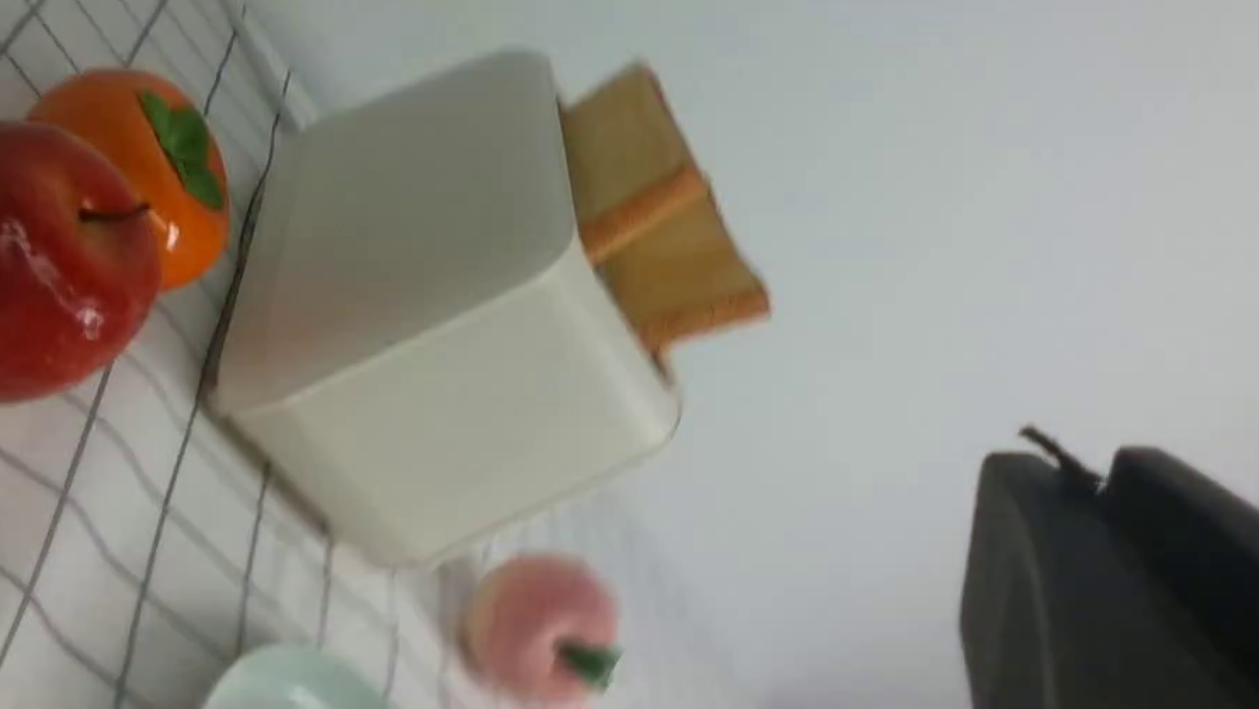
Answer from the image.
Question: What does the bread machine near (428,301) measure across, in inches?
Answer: 5.9 in

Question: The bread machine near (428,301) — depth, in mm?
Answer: 466 mm

